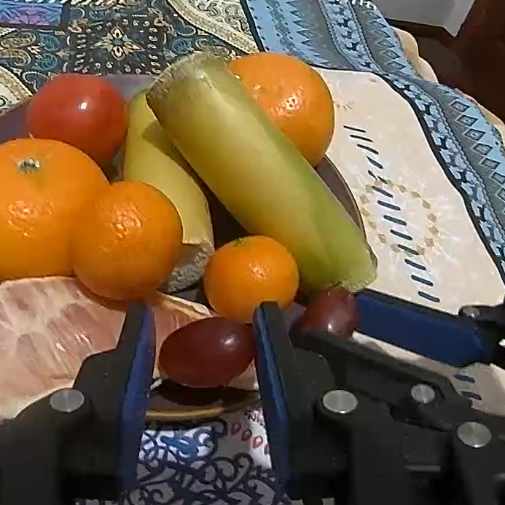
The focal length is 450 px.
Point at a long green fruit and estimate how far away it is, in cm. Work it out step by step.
Location: (208, 115)
Edge pixels: (168, 67), (354, 290)
Apparent size = √((354 − 168)² + (290 − 67)²) = 290 px
True size ≈ 11.2 cm
Depth = focal length × true size / apparent size = 450 × 11.2 / 290 = 17.4 cm
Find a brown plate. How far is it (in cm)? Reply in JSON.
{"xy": [172, 401], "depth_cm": 13.4}
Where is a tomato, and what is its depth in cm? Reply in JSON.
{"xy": [79, 112], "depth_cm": 18.7}
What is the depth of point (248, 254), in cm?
15.5
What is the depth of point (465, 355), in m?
0.13
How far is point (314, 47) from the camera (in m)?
0.39
